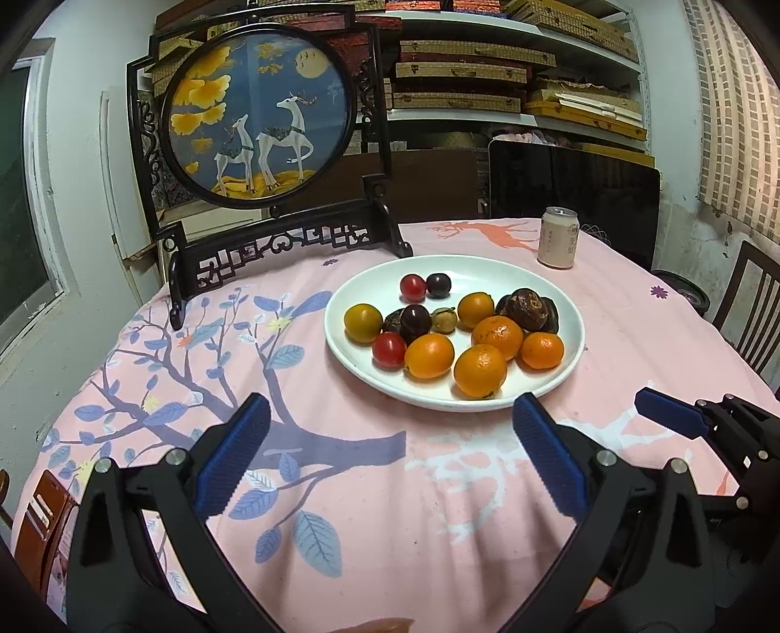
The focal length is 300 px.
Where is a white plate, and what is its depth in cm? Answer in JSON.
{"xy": [371, 288], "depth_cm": 35.4}
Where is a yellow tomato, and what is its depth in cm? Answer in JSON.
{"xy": [362, 323], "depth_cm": 26.9}
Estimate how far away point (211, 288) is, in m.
0.424
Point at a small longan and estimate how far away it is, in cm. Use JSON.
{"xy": [445, 320], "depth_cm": 28.4}
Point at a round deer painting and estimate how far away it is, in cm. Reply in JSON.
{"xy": [259, 112], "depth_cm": 33.7}
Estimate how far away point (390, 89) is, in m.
0.926
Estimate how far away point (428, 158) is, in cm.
105.5
